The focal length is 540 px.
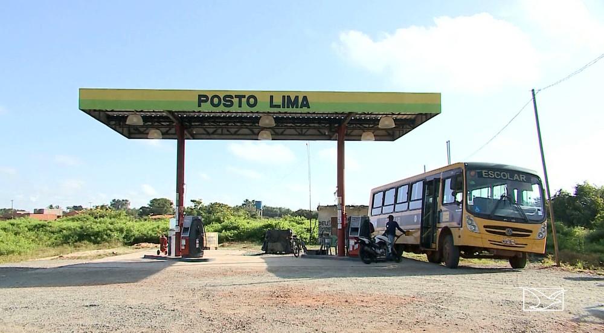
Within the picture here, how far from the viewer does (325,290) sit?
10484 mm

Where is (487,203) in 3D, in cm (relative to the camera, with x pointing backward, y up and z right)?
(-1515, -106, 523)

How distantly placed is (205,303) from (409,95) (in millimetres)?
11925

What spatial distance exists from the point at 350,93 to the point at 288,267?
6.41 m

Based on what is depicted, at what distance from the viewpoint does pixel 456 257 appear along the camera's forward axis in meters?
15.8

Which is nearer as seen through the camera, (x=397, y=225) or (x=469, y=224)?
(x=469, y=224)

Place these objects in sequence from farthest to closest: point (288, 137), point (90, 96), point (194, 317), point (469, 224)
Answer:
point (288, 137) > point (90, 96) > point (469, 224) > point (194, 317)

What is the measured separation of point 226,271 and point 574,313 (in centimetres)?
936

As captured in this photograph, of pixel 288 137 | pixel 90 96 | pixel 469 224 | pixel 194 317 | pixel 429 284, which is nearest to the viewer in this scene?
pixel 194 317

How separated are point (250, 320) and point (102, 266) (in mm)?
10721

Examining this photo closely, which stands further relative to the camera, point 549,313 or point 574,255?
point 574,255

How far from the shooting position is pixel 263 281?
40.3 feet

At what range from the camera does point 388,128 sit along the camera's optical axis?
22625mm

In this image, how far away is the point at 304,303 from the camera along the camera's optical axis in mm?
8852

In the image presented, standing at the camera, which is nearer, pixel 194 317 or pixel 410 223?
pixel 194 317

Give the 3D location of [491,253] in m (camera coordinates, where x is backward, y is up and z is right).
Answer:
(-15.48, -2.51, 5.48)

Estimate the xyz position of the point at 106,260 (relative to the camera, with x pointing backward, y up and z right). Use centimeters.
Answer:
(-1980, -348, -722)

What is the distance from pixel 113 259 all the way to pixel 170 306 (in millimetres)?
12785

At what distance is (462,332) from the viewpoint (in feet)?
22.1

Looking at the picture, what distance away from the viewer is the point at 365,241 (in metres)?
17.7

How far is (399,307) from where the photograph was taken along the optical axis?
329 inches

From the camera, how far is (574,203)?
41.0m

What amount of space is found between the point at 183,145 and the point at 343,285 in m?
11.2
